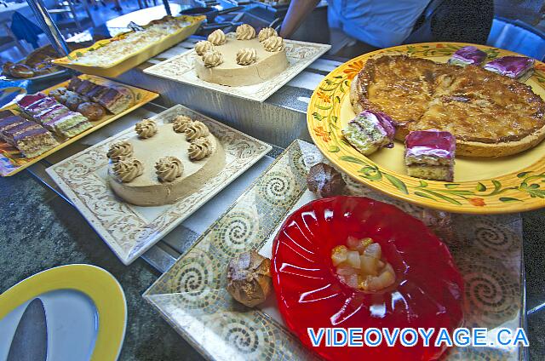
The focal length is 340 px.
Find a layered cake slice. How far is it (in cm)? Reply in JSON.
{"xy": [54, 115], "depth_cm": 72.4}
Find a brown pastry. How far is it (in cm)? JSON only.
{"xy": [249, 278], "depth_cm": 39.5}
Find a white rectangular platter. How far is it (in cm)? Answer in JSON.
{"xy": [137, 219], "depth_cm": 53.4}
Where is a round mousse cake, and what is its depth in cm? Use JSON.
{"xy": [163, 162], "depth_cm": 55.7}
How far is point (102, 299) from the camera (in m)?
0.419
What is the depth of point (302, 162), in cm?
55.9
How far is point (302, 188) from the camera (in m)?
0.523
